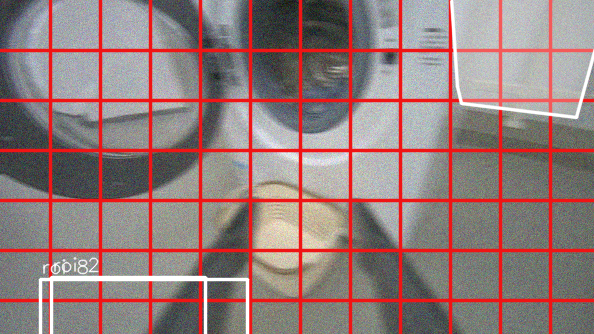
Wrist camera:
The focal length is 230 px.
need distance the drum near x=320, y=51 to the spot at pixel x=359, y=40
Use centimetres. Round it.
37cm

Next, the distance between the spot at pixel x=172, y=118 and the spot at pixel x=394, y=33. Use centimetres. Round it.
46cm

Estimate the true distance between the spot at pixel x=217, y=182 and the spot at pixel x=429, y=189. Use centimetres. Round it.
73cm

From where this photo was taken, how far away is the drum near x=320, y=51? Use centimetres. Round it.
69cm

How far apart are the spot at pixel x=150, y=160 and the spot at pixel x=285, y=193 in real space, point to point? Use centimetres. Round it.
34cm

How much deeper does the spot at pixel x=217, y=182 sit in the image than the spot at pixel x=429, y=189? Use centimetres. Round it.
43cm

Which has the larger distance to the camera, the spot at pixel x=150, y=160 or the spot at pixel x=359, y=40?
The spot at pixel x=150, y=160

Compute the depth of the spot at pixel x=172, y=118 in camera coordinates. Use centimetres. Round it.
49cm

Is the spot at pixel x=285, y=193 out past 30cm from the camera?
Yep

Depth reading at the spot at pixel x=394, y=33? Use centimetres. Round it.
32cm

